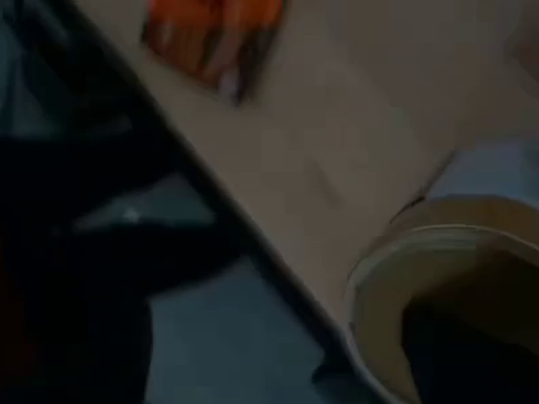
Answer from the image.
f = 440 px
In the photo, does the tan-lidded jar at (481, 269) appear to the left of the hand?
no
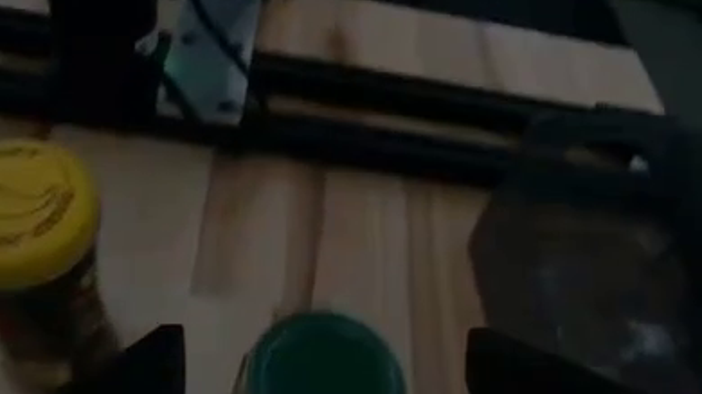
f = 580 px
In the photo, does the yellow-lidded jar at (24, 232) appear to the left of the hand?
yes
